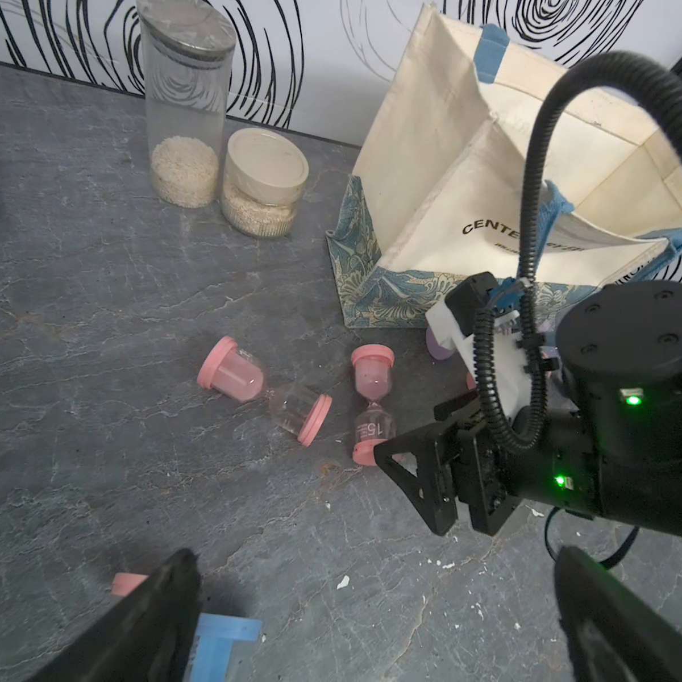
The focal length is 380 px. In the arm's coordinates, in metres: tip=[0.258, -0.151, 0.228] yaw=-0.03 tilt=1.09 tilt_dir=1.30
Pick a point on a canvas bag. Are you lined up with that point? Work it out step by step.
Canvas bag: at (426, 228)
Going straight down, the gripper lands at: (239, 590)
Offset right in the picture: about 0.090 m
Offset up in the picture: about 0.246 m
Picture right, in the arm's axes = (cos(yaw), sin(yaw)) = (cos(-0.03), sin(-0.03)) = (1.000, -0.030)
Picture up, in the arm's axes = (-sin(yaw), cos(yaw)) = (0.030, 1.000)
Move = offset right * picture right + offset up * picture up = 0.090 * (1.000, -0.030) + 0.246 * (0.030, 1.000) = (0.097, 0.243) m
Goal = tip + move = (0.258, -0.151) + (0.097, 0.243) = (0.355, 0.092) m
Distance to move = sqrt(0.097^2 + 0.243^2) = 0.262 m
Lined up (within 0.02 m)? 0.262 >= 0.02, so no
